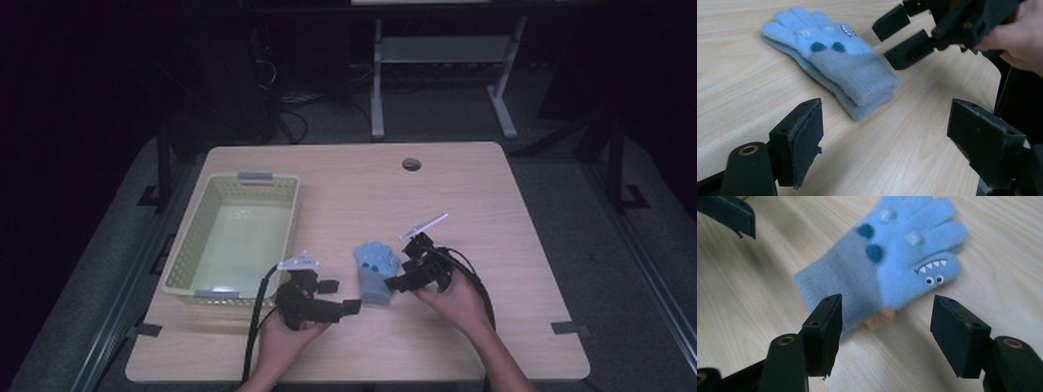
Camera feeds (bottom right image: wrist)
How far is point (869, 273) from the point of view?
13.0 centimetres

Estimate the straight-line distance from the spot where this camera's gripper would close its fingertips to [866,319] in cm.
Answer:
1.8

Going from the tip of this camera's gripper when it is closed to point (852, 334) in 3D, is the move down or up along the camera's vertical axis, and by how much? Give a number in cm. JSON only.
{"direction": "down", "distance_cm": 2.5}

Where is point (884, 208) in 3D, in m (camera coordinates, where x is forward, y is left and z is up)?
(0.141, -0.012, 0.068)

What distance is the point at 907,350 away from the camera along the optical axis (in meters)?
0.127

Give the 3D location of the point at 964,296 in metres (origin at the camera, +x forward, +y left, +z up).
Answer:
(0.128, -0.069, -0.002)

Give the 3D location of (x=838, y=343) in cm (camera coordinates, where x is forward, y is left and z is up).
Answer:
(8.9, 1.6, -2.5)

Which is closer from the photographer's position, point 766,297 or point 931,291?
point 931,291

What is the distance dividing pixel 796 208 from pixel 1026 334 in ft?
0.739

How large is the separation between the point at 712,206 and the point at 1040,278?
0.757 feet

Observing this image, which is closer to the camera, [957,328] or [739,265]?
[957,328]

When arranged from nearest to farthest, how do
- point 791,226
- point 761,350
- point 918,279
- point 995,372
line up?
point 995,372 < point 918,279 < point 761,350 < point 791,226

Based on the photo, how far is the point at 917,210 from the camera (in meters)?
0.141

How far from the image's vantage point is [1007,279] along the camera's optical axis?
0.124m

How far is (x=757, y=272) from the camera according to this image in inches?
6.95

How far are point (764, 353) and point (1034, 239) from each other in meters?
0.230

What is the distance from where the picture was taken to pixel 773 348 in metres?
0.060

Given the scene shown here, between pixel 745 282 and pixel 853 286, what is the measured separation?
0.406ft

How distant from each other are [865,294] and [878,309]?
14mm

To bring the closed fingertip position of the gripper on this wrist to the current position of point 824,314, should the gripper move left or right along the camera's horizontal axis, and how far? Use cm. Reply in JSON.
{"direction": "left", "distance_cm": 2.8}

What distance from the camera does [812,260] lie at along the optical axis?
16.6cm

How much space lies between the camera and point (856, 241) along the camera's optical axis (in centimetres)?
13.2

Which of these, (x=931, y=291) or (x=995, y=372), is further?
(x=931, y=291)

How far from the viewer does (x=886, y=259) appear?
5.10 inches

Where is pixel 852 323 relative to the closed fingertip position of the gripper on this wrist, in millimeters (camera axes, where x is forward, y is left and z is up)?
(7, 20, -13)

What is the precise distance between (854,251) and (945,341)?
86 mm

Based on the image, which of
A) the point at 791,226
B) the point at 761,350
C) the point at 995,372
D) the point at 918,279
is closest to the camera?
the point at 995,372
